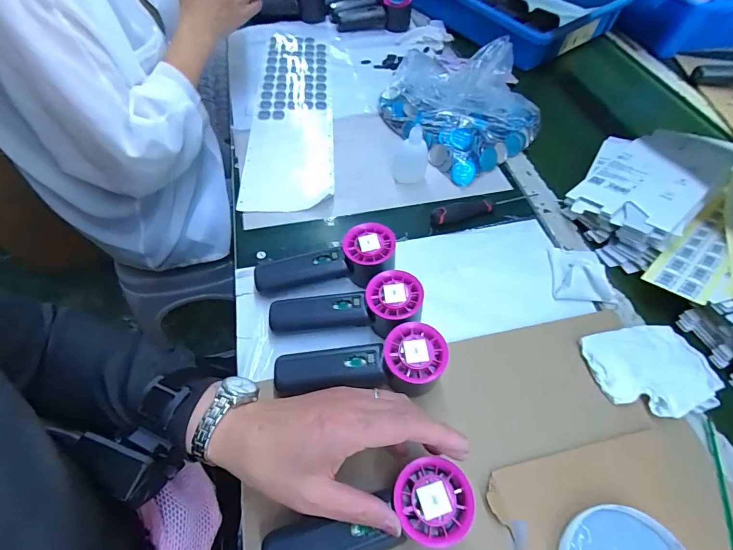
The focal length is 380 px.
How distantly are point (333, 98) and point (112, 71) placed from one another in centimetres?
32.7

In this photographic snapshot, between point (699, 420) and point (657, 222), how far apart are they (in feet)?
0.720

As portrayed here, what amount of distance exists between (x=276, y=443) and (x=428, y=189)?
40.1cm

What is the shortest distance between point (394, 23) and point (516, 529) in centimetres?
89.7

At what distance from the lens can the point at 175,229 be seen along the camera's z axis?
0.650 meters

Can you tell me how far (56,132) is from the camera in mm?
481

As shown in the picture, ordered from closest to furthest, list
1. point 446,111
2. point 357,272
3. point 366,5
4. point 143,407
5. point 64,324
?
1. point 143,407
2. point 64,324
3. point 357,272
4. point 446,111
5. point 366,5

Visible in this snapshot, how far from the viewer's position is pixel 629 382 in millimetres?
376

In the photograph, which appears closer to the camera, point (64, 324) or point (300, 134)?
point (64, 324)

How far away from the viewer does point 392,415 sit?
26.0 centimetres

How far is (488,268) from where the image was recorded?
46.6 cm

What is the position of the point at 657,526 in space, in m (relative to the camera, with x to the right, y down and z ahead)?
(0.231, 0.200, 0.304)

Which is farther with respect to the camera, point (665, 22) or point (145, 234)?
point (665, 22)

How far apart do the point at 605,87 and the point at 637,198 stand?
52.0cm

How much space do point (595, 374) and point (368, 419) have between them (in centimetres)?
26.2

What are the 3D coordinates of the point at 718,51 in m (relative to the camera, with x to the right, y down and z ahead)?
(0.796, -0.506, 0.865)

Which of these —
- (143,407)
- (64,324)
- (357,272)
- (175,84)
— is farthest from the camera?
(175,84)

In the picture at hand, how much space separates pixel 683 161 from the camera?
538 mm

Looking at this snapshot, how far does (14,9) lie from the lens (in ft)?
1.213

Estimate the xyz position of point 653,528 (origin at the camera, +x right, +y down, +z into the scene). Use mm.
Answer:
(228, 202, 305)

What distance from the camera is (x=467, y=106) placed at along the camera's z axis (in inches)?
23.23

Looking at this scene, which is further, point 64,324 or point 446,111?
point 446,111

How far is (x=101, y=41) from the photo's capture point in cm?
43.6
